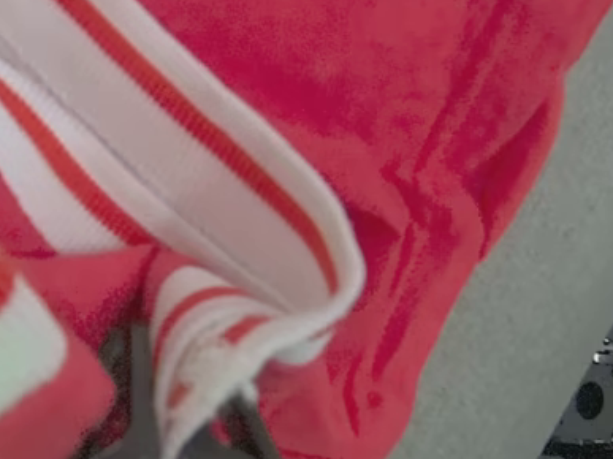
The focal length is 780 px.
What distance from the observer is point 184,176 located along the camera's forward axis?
0.13 m

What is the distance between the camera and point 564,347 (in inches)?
9.53

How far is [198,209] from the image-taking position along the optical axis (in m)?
0.13

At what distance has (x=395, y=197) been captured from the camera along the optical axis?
162 millimetres

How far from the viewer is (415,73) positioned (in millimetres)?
157

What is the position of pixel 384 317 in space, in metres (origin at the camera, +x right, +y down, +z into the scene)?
(0.015, 0.018, 0.161)

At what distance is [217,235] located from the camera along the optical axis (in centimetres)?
13.1

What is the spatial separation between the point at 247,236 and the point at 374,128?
0.04 meters

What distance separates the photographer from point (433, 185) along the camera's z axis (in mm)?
165

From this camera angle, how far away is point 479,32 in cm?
16.5

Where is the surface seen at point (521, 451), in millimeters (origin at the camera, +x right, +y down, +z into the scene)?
(60, 63, 234)

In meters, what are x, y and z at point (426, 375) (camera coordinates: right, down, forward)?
(0.031, 0.038, 0.211)

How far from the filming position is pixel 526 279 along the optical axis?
23.2 cm
